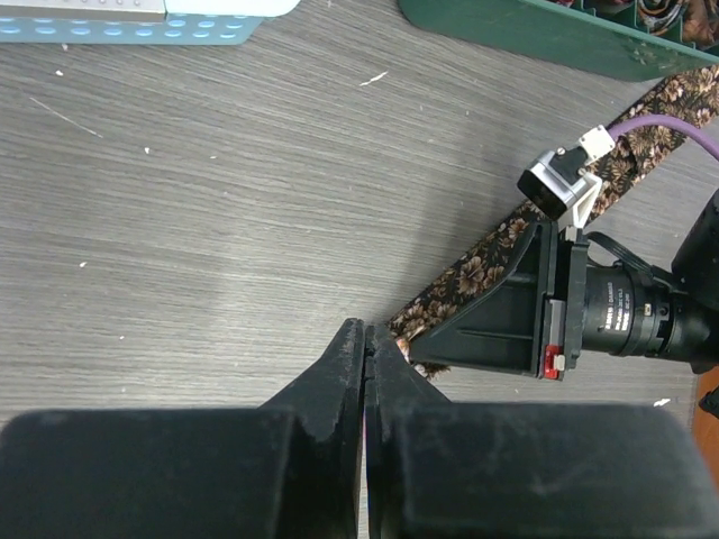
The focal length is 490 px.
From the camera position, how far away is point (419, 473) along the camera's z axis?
32mm

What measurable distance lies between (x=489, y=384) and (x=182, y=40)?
328 mm

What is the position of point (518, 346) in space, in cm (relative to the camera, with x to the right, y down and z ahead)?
(10.2, 4.9, 30.7)

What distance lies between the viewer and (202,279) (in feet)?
0.965

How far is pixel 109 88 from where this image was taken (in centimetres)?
26.8

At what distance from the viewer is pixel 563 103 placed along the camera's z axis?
42.2cm

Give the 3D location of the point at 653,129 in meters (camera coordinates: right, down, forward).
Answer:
(0.285, -0.135, 0.460)

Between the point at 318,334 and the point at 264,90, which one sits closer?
the point at 264,90

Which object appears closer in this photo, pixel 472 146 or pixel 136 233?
pixel 136 233

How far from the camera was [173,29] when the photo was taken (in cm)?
25.2

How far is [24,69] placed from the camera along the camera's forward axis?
25.1cm

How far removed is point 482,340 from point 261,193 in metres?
0.170

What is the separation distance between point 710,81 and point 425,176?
1.219 ft

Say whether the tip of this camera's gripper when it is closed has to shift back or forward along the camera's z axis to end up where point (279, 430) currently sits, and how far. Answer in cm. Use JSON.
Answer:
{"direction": "back", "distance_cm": 11.3}

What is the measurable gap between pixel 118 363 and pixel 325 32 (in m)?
0.243

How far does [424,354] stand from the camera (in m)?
0.318

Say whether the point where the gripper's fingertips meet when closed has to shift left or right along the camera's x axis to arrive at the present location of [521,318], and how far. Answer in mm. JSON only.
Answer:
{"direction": "right", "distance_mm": 103}

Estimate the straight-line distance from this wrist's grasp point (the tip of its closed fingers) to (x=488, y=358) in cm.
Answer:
18.4

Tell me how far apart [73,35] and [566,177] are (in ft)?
0.985

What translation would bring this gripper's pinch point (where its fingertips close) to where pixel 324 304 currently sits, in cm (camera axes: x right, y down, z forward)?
(-2.5, 0.5, 18.0)

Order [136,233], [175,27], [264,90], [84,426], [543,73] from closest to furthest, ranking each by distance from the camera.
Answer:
[84,426] < [175,27] < [136,233] < [264,90] < [543,73]

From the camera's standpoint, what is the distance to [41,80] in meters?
0.254

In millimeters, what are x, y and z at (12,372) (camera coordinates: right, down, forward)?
(-180, 54, 254)

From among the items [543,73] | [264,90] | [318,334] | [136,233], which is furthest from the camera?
[543,73]

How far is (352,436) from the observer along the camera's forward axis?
76mm

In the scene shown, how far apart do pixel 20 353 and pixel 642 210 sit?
0.520 m

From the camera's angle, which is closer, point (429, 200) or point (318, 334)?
point (318, 334)
